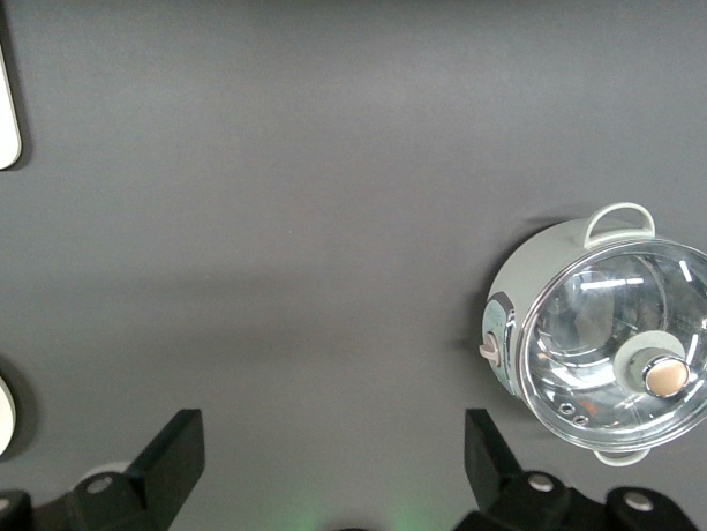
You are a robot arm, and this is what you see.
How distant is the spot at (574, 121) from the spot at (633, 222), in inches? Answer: 5.4
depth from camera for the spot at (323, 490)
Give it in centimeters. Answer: 66.1
